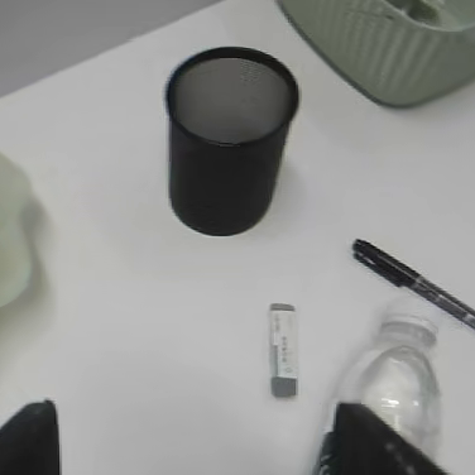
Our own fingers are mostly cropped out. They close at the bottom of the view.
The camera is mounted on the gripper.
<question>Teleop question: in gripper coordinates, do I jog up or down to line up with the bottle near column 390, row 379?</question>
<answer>Down</answer>
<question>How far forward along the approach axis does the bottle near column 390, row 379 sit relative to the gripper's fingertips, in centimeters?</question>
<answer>21.6 cm</answer>
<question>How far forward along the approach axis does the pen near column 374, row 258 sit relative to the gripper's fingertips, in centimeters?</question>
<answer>28.6 cm</answer>
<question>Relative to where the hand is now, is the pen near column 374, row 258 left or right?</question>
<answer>Right</answer>
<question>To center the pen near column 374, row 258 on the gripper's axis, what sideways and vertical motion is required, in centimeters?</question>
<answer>12.0 cm right; 5.5 cm down</answer>
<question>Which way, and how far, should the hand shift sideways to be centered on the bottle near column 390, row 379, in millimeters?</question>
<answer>115 mm right</answer>
